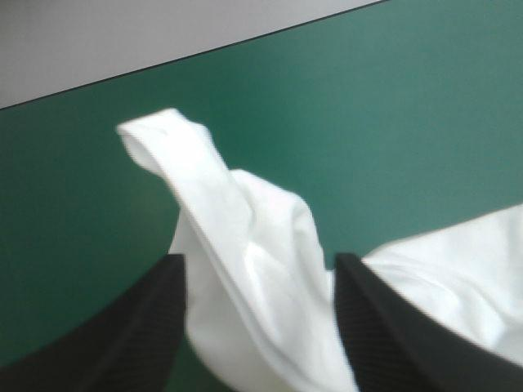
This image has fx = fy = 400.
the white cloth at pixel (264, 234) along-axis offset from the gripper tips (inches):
3.7
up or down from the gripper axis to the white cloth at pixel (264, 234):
down
